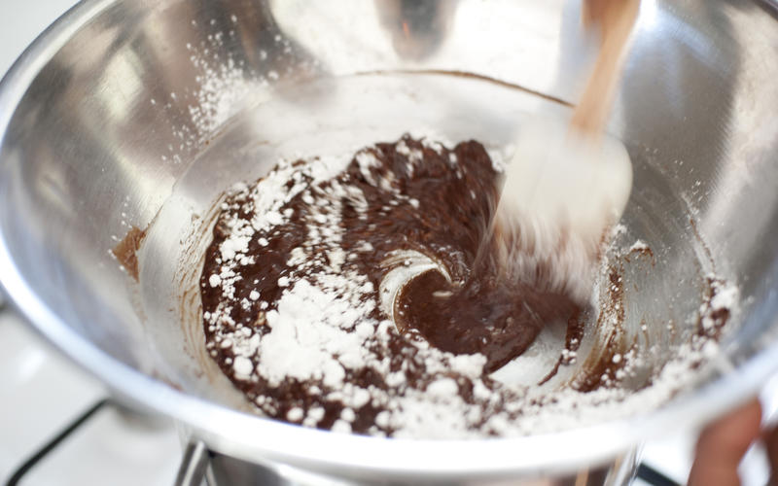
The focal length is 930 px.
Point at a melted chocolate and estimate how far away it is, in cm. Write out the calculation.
Location: (371, 234)
Opposite edges: (201, 295), (569, 298)
Size in the image = √((569 − 201)² + (298 − 295)²) = 368 px
Actual size ≈ 14.5 cm
Distance = focal length × actual size ÷ size in the image = 930 × 14.5 ÷ 368 = 36.6 cm
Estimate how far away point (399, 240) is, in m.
0.379
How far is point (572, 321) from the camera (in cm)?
34.9
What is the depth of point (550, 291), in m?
0.349
